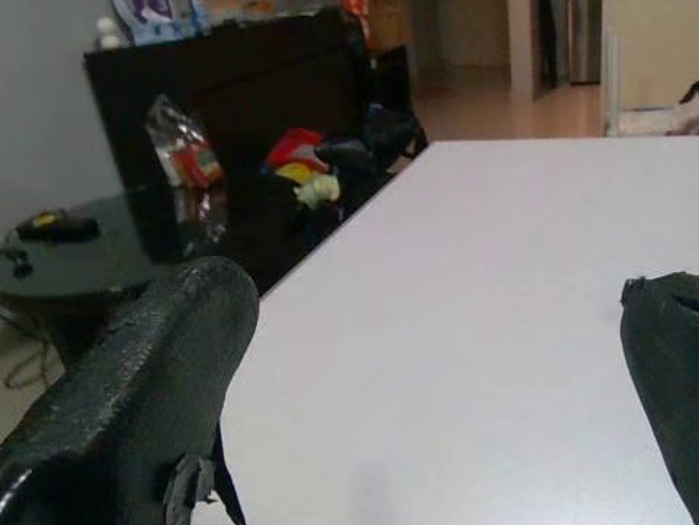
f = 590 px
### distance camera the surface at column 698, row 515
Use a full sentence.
The surface at column 698, row 515 is at a depth of 3.1 in.

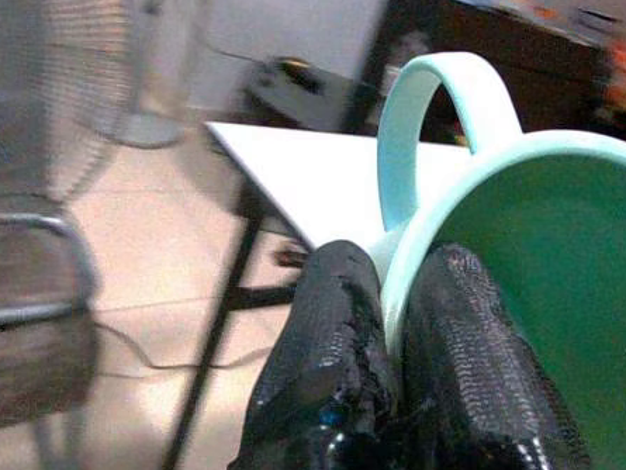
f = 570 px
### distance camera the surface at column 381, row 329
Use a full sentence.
The surface at column 381, row 329 is at a depth of 2.7 in.

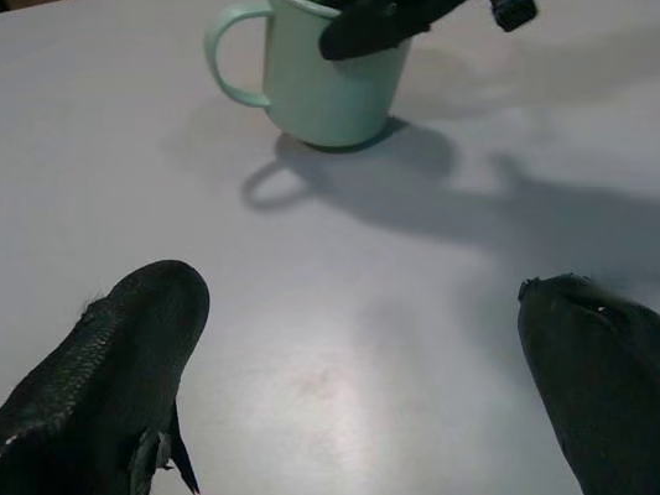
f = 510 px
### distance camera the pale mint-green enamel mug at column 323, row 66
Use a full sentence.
The pale mint-green enamel mug at column 323, row 66 is at a depth of 10.6 in.

